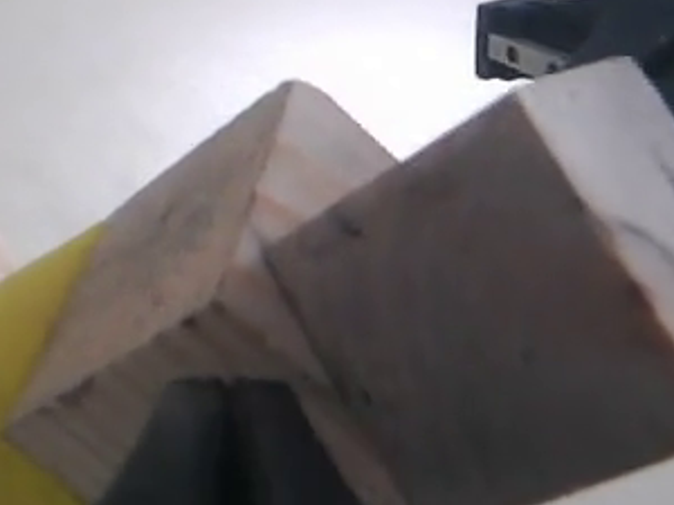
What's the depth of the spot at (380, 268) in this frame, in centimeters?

Depth: 12.4 cm.

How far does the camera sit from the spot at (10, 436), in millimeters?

Close to 153 mm.

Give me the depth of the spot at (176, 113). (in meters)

Roughly 0.436 m from the viewpoint.

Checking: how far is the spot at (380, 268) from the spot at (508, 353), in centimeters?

Looks like 1.6 cm.

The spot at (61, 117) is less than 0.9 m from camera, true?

yes

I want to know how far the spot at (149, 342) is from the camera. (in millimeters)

I'd say 133 mm.

